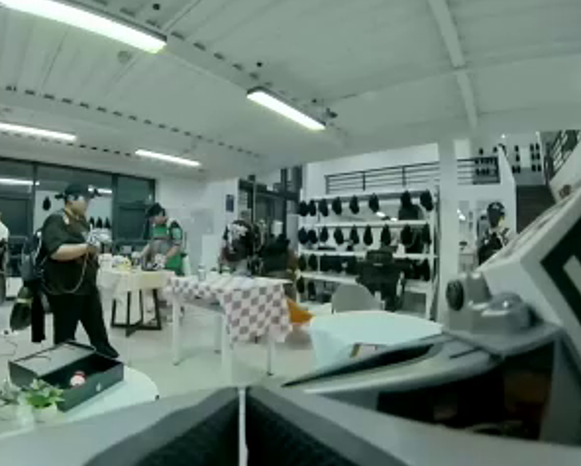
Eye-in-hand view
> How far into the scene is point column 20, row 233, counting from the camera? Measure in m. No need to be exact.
Roughly 3.54 m from the viewpoint.
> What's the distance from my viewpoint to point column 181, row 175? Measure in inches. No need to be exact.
Around 194 in.
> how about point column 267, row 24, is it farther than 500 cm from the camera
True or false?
False.
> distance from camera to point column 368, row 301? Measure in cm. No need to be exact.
247 cm from the camera.
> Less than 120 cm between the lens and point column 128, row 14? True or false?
False.
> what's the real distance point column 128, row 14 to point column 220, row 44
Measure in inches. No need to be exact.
Roughly 33 in in a straight line.
